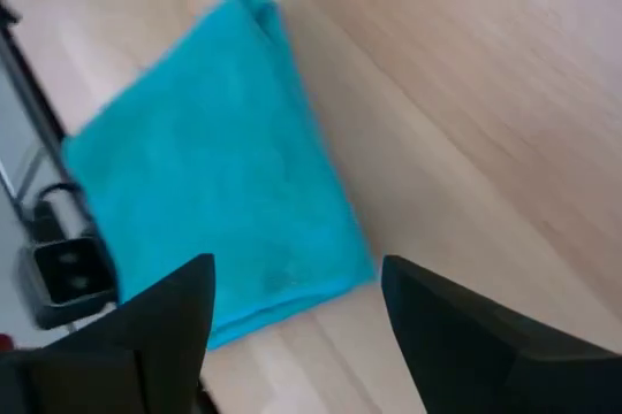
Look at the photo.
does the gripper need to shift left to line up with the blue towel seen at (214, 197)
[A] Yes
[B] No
A
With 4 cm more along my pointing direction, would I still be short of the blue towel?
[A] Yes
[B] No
A
